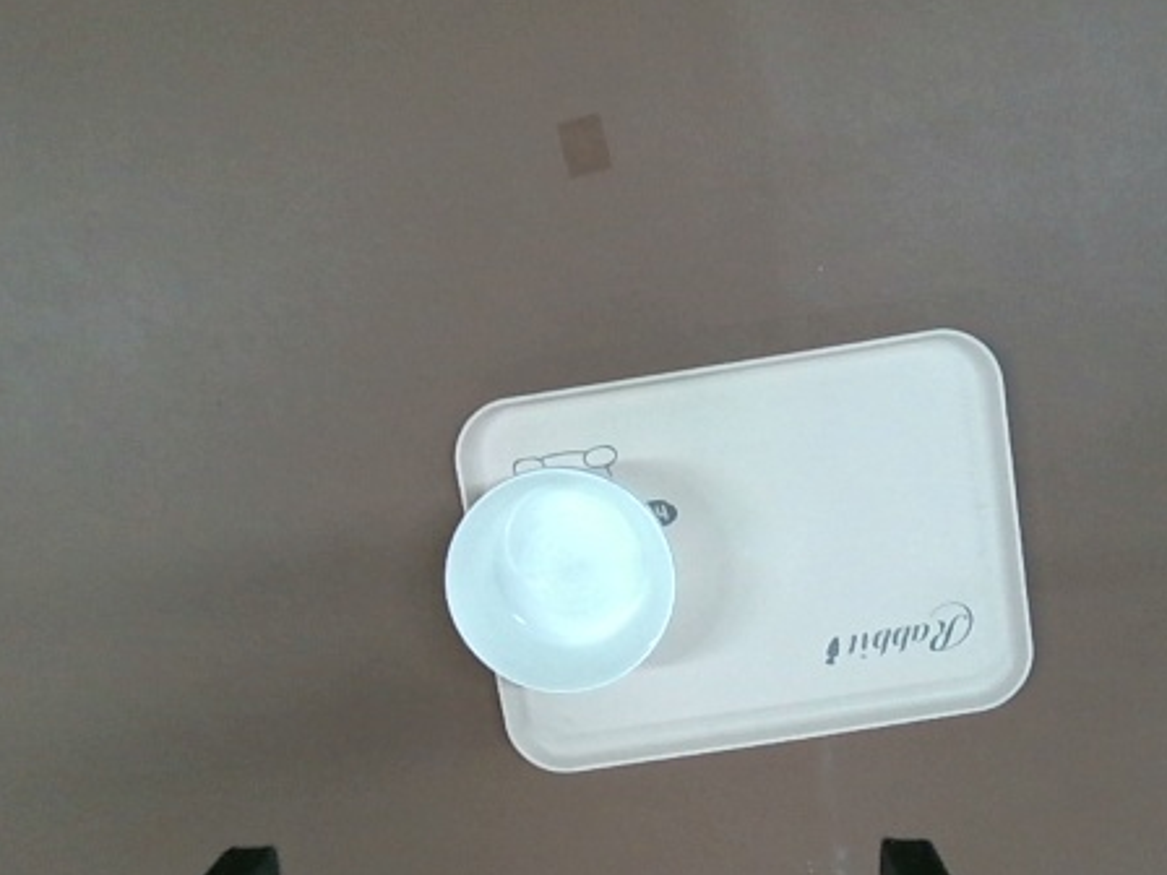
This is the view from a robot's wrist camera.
**how far away is the white bowl at 556,571 from the camera in this shot
(in inches) Number only.**
22.2

**What would you say the width of the white bowl at 556,571 is (inches)? Number only.**
4.6

